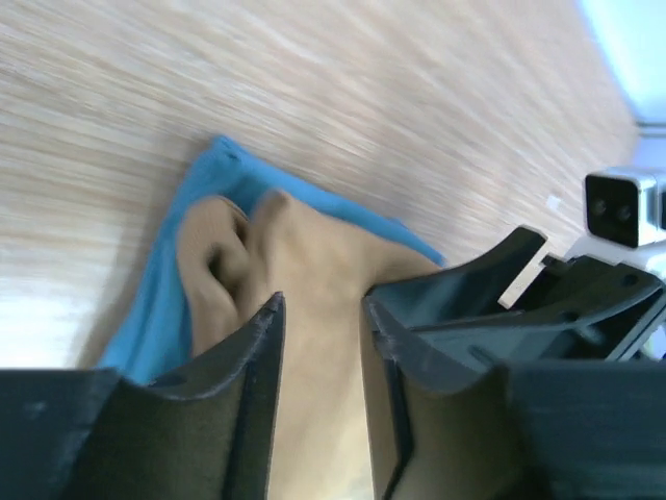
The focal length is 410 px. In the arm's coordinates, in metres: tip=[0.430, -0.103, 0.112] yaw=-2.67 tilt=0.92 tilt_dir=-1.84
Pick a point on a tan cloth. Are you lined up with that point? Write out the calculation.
Tan cloth: pixel (295, 250)
Spot straight below the gripper: (256, 274)
Error right in the picture ≈ 0.022 m
Error up in the picture ≈ 0.007 m
Picture right, in the arm's axes = (cos(yaw), sin(yaw)) = (cos(-2.67), sin(-2.67)) = (-0.891, -0.454)
Picture up, in the arm's axes = (-sin(yaw), cos(yaw)) = (0.454, -0.891)
Move = error right × picture right + error up × picture up = 0.022 × (-0.891, -0.454) + 0.007 × (0.454, -0.891) = (-0.016, -0.016) m
Goal = tip + move = (0.430, -0.103) + (-0.016, -0.016) = (0.414, -0.119) m
Distance to move = √((-0.016)² + (-0.016)²) = 0.023 m
Lined up (within 0.02 m)? 0.023 ≥ 0.02, so no
